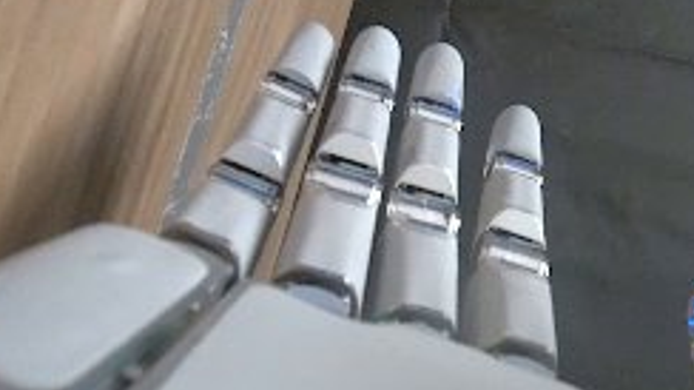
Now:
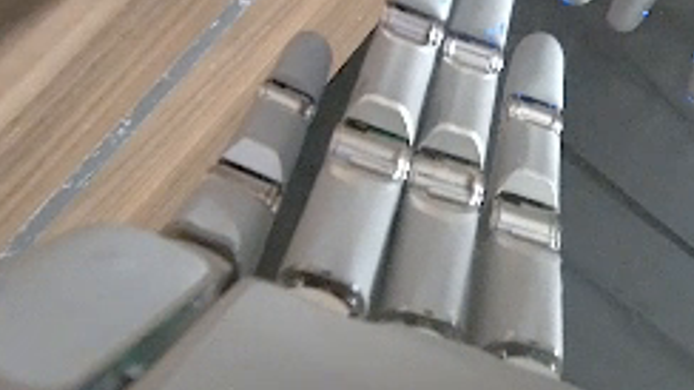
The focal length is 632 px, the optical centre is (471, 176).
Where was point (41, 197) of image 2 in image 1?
[181, 135]
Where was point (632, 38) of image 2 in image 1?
out of view
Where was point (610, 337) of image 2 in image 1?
out of view
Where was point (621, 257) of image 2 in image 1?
out of view
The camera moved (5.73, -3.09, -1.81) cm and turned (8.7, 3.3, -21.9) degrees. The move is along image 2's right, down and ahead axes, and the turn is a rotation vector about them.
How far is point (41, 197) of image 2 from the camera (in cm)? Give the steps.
In image 1: (181, 135)
Lens distortion: small
Corrected for the turn = (181, 135) rotated by (-8.7, -3.3, 21.9) degrees = (159, 115)
Shift in x = 159 - 41 = 118 px
Pixels from centre = 159 - 471 = -312 px
Depth = (focal length · move right - pixels from centre · move ahead) / shift = (632 · 5.73 - (-312) · (-1.81)) / 118 = (3621.36 - 564.72) / 118 = 3056.64 / 118 = 25.9 cm
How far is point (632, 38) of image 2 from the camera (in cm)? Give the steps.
In image 1: out of view, so can't triangulate
Depth by eye ≈ 67.9 cm
